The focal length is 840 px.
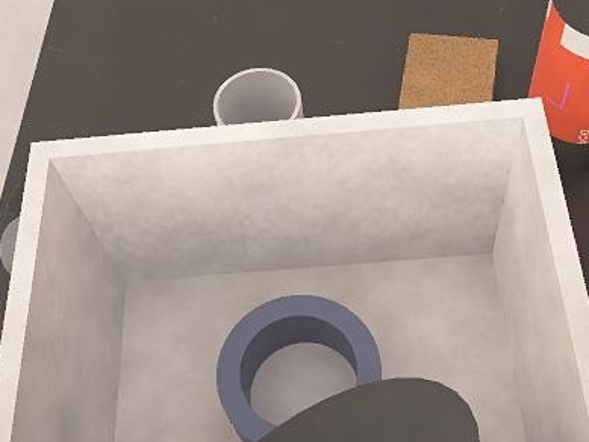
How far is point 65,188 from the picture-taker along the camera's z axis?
0.517m

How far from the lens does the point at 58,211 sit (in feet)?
1.641

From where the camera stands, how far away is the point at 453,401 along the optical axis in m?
0.418

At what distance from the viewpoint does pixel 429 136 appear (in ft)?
1.599

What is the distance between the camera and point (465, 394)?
0.567 m

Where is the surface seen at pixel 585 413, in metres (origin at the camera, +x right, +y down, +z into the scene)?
(0.136, 0.090, 0.392)

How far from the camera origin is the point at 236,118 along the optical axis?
66.7 centimetres

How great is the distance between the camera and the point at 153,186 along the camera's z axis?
0.523 meters

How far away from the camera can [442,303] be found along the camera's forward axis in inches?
23.68

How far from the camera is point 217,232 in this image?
0.575m
